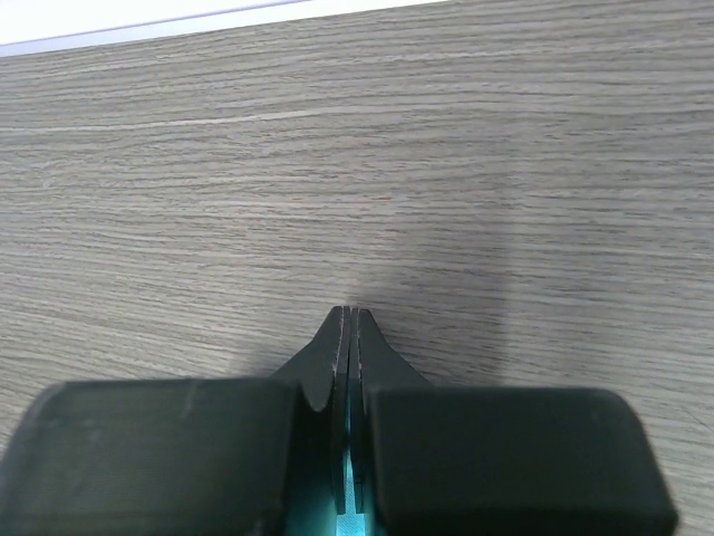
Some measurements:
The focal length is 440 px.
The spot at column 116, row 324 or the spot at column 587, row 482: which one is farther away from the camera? the spot at column 116, row 324
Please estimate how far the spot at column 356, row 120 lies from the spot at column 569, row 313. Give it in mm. 98 millimeters
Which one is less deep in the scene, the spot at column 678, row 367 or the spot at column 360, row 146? the spot at column 678, row 367
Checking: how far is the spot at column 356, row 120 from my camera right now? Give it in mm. 161 millimeters
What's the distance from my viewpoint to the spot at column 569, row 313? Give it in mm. 130 millimeters
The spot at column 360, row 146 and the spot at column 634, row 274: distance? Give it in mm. 97 millimeters
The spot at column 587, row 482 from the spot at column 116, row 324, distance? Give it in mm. 205 millimeters
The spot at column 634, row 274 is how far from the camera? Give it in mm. 125 millimeters
